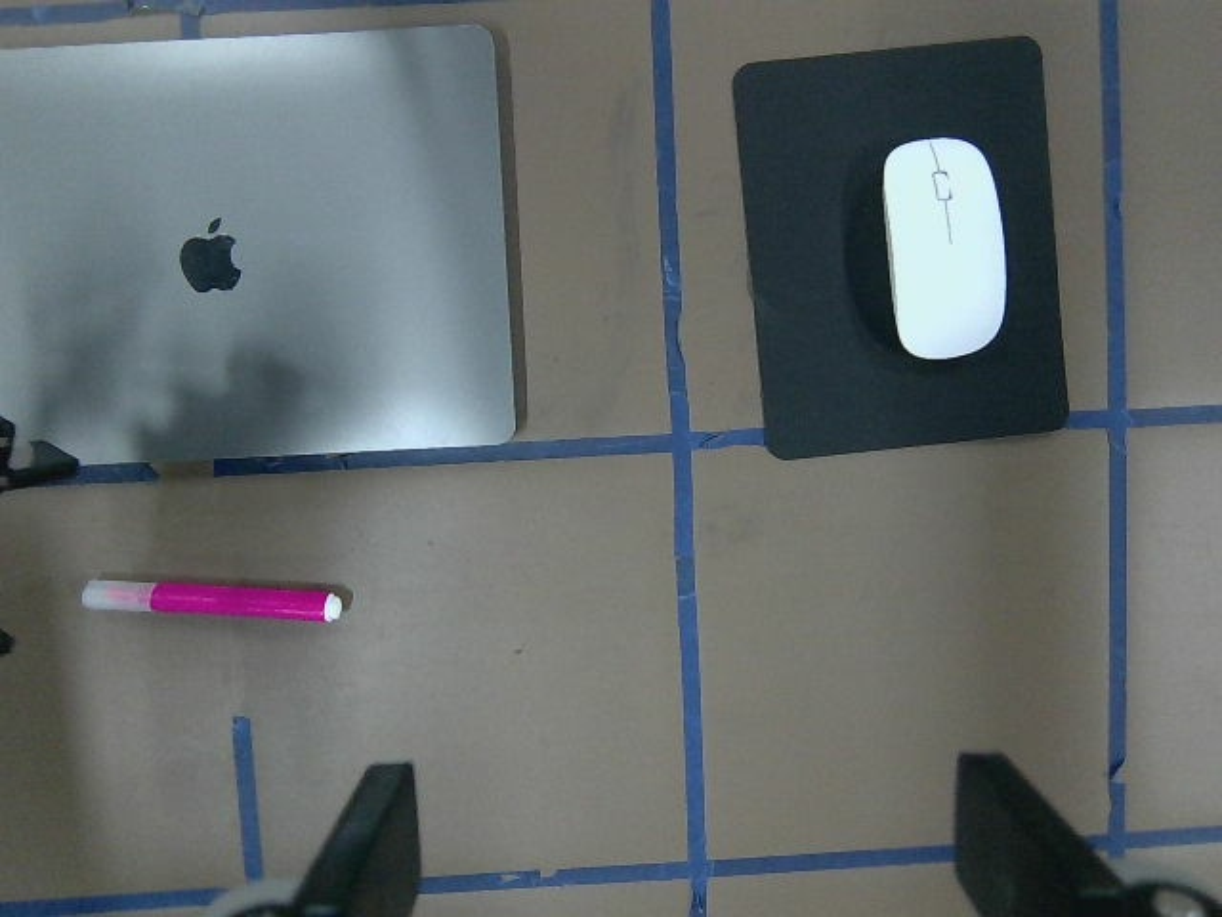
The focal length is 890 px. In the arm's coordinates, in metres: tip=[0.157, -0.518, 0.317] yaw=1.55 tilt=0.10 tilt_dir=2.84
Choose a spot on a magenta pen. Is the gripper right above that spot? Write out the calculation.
Magenta pen: at (319, 606)
Going straight down, the gripper lands at: (627, 564)
Error right in the picture ≈ -0.161 m
Error up in the picture ≈ -0.016 m
Picture right, in the arm's axes = (cos(yaw), sin(yaw)) = (cos(1.55), sin(1.55)) = (0.021, 1.000)
Picture up, in the arm's axes = (-sin(yaw), cos(yaw)) = (-1.000, 0.021)
Move = error right × picture right + error up × picture up = -0.161 × (0.021, 1.000) + (-0.016) × (-1.000, 0.021) = (0.013, -0.161) m
Goal = tip + move = (0.157, -0.518) + (0.013, -0.161) = (0.170, -0.679) m
Distance to move = √(0.013² + (-0.161)²) = 0.162 m
Lined up (within 0.02 m)? 0.162 ≥ 0.02, so no
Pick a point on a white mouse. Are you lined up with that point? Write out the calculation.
White mouse: at (940, 191)
Going straight down, the gripper lands at: (627, 564)
Error right in the picture ≈ 0.158 m
Error up in the picture ≈ 0.186 m
Picture right, in the arm's axes = (cos(yaw), sin(yaw)) = (cos(1.55), sin(1.55)) = (0.021, 1.000)
Picture up, in the arm's axes = (-sin(yaw), cos(yaw)) = (-1.000, 0.021)
Move = error right × picture right + error up × picture up = 0.158 × (0.021, 1.000) + 0.186 × (-1.000, 0.021) = (-0.183, 0.162) m
Goal = tip + move = (0.157, -0.518) + (-0.183, 0.162) = (-0.026, -0.356) m
Distance to move = √((-0.183)² + 0.162²) = 0.244 m
Lined up (within 0.02 m)? 0.244 ≥ 0.02, so no
